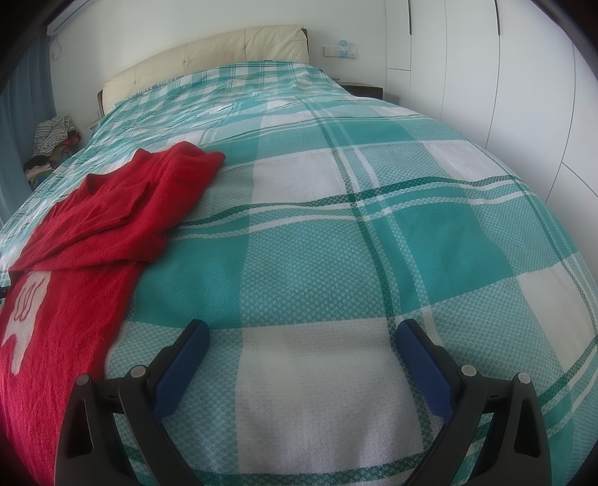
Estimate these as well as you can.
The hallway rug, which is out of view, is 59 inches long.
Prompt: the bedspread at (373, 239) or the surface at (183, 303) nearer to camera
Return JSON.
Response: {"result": "surface at (183, 303)"}

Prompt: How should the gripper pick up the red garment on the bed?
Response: Pinch a raised fold and lift gently.

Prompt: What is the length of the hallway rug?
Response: The hallway rug is 59 inches long.

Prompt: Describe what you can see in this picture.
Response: A red garment lies on a bed with a teal and white checked cover, with a cream headboard at the far end, white cabinet doors on the right and two gripper fingers in the foreground.

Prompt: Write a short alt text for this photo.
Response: A robot gripper faces a bed with a checked cover and a red garment on it.

